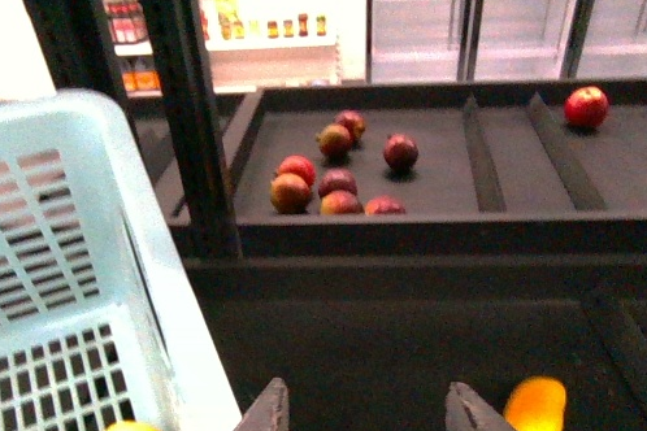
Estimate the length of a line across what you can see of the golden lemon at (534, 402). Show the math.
Actual size ≈ 6.7 cm
Endpoints: (517, 386), (562, 427)
Size in pixels = √((562 − 517)² + (427 − 386)²) = 61 px
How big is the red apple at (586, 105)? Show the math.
Actual size ≈ 9.2 cm
Endpoints: (586, 87), (586, 127)
Size in pixels = 127 − 87 = 40 px
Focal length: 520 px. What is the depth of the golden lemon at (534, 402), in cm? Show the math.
Distance = focal length × actual size ÷ size in pixels = 520 × 6.7 ÷ 61 = 57.1 cm
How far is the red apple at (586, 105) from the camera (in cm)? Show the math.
Distance = focal length × actual size ÷ size in pixels = 520 × 9.2 ÷ 40 = 119.6 cm
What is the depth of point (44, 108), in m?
0.320
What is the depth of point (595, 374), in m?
0.661
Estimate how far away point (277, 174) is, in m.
1.047
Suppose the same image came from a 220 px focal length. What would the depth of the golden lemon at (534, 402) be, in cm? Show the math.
Distance = focal length × actual size ÷ size in pixels = 220 × 6.7 ÷ 61 = 24.2 cm
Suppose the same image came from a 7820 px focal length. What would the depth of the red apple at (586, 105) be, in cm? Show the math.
Distance = focal length × actual size ÷ size in pixels = 7820 × 9.2 ÷ 40 = 1798.6 cm
